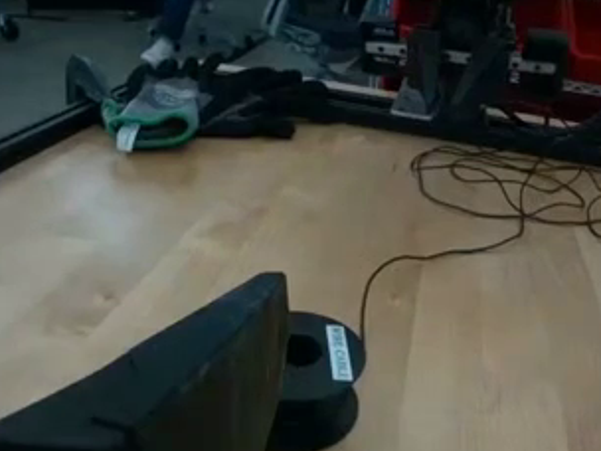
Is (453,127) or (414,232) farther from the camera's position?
(453,127)

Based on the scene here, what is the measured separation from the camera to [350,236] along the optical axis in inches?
19.62

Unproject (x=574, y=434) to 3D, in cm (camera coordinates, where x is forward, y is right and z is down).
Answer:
(31.7, 14.1, 10.9)

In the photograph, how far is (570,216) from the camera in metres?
0.556

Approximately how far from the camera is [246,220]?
0.512 m

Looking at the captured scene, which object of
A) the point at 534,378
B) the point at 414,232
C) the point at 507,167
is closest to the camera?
the point at 534,378

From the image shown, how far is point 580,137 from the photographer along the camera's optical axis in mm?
687

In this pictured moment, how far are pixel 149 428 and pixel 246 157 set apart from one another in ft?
1.865

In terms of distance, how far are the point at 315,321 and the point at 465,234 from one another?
0.221 meters

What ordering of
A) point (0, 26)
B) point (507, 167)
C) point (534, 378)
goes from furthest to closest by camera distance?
point (0, 26), point (507, 167), point (534, 378)

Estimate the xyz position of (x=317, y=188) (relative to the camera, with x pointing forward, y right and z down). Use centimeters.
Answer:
(57.2, 1.7, -3.3)

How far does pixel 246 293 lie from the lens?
0.327 feet

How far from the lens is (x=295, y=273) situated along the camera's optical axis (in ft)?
1.454

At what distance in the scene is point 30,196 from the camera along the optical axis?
0.522 m

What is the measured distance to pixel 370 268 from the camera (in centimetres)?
45.7

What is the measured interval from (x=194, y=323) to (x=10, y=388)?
28.6 centimetres

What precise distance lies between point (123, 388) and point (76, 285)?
14.43 inches

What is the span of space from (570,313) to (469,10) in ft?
0.897

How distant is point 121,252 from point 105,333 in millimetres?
91

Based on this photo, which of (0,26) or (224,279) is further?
(0,26)

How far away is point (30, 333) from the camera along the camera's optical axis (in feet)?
1.233

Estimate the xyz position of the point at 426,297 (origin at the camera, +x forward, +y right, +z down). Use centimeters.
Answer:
(42.6, 8.5, 4.8)
